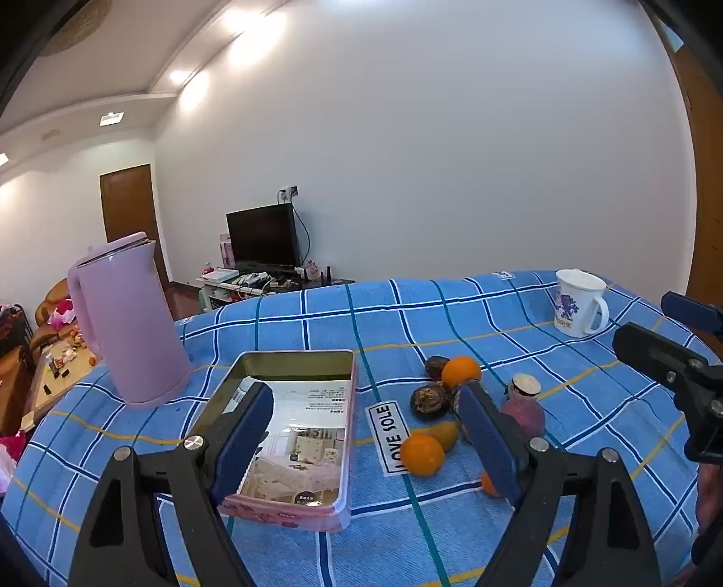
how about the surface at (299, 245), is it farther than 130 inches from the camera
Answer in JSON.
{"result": false}
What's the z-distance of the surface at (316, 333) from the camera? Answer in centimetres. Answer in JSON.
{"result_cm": 42.1}
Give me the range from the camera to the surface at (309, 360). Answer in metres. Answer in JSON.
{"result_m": 0.331}
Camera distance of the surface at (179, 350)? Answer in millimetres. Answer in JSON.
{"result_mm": 346}
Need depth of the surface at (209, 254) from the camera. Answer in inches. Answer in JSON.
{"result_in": 105.6}
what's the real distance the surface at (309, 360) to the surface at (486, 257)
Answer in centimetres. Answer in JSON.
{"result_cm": 124.0}
